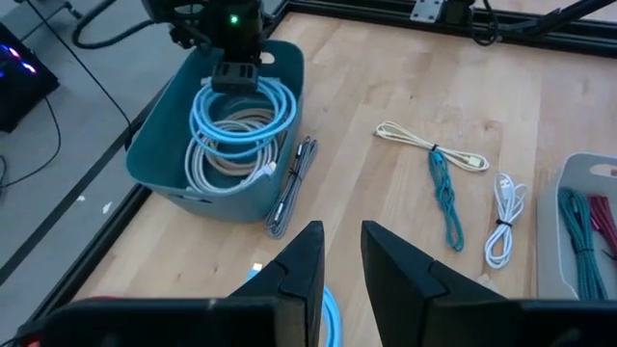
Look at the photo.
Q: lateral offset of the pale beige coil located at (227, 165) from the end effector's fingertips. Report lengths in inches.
5.5 inches to the left or so.
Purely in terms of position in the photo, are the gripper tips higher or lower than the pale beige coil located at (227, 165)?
In the photo, the gripper tips appear lower than the pale beige coil located at (227, 165).
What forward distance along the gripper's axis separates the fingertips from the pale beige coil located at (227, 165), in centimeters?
35.2 centimeters in the pointing direction.
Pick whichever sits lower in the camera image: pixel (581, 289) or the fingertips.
In the camera image, pixel (581, 289) appears lower than the fingertips.
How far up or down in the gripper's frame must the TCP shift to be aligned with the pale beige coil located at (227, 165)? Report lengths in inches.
Go 3.5 inches down.
